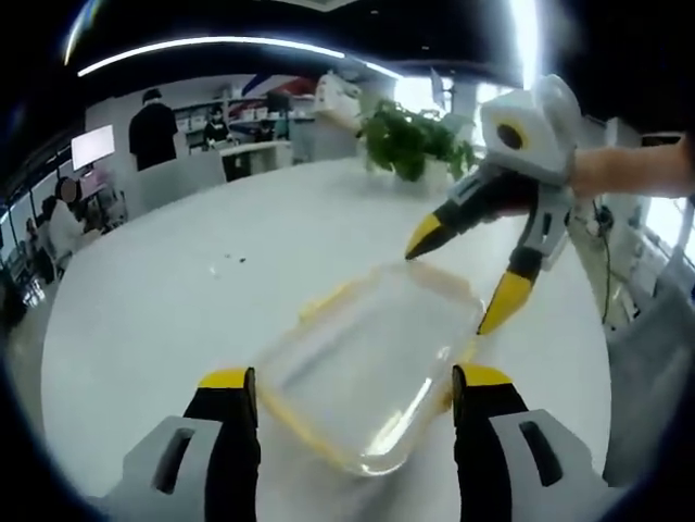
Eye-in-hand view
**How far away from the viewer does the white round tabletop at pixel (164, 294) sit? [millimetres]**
252 mm

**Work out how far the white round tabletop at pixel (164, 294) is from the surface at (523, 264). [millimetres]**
419 mm

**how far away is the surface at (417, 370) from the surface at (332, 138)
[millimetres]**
1476 mm

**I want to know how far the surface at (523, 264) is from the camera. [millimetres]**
126 mm

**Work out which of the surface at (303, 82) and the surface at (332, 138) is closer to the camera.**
the surface at (332, 138)

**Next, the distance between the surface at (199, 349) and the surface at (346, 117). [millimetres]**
1462 mm

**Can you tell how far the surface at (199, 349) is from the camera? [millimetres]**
192 mm

